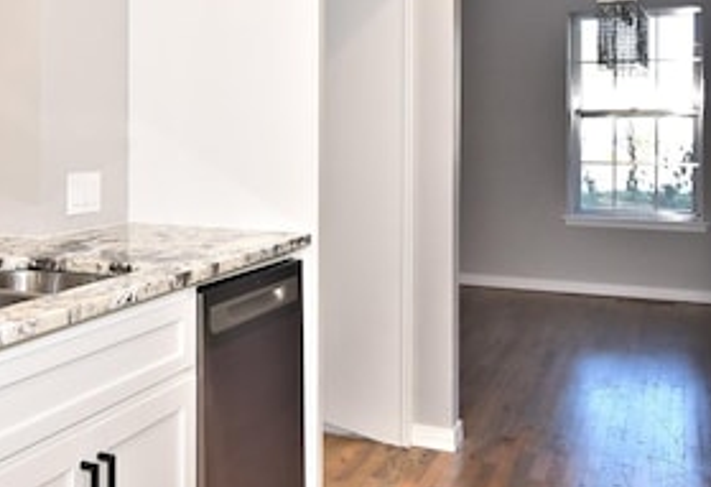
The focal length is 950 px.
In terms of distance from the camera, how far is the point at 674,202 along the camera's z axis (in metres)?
7.13

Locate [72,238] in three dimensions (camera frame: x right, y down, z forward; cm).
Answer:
(-80, -1, 263)

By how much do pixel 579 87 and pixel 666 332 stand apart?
2.02 m

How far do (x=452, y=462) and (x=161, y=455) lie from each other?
5.97 ft

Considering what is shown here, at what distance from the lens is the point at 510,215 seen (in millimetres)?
7474

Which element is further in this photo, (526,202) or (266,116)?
(526,202)

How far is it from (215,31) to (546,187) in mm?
4872

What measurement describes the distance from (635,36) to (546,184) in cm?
125

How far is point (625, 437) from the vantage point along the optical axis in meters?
4.05

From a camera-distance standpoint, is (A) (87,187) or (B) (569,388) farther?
(B) (569,388)

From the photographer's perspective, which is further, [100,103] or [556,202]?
[556,202]

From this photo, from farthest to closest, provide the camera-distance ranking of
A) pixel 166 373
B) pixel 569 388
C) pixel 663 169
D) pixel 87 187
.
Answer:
pixel 663 169 > pixel 569 388 > pixel 87 187 > pixel 166 373

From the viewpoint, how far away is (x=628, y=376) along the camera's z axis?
16.5ft

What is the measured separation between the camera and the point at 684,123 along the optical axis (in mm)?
7028

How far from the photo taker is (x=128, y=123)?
2.95 m

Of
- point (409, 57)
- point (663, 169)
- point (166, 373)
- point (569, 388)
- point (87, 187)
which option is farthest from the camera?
point (663, 169)

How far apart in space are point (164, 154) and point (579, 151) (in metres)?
4.89

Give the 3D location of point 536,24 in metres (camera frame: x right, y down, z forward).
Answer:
(1.34, -1.65, 7.17)

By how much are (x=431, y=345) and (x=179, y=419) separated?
1.82 m

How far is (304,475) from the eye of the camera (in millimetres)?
2842

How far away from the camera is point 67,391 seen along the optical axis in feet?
5.74

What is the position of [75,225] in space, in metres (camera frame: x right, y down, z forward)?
(-0.83, -0.05, 2.72)

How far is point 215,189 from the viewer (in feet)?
9.53
